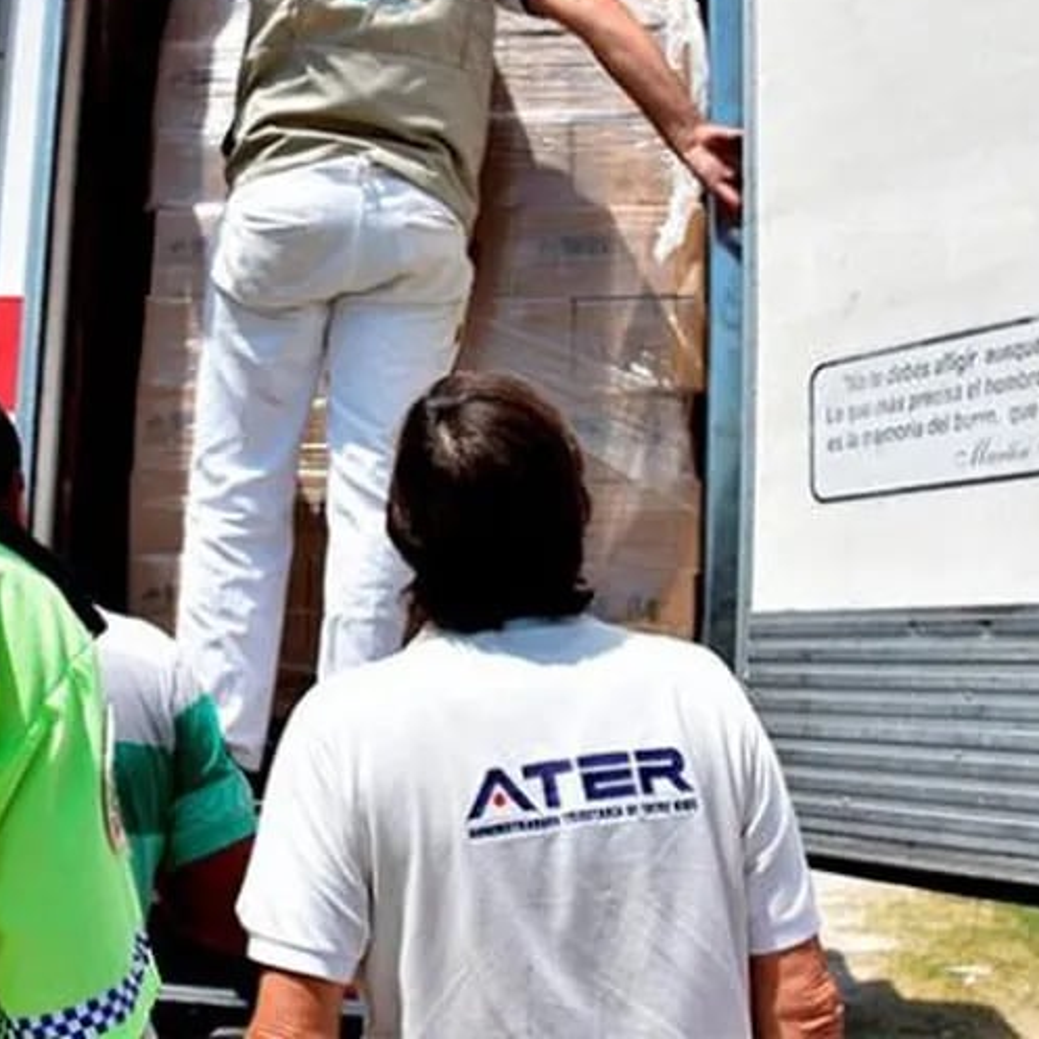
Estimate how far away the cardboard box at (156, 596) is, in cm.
356.2
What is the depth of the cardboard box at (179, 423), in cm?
358.6
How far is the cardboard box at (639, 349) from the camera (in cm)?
345.5
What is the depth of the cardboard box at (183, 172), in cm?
372.1
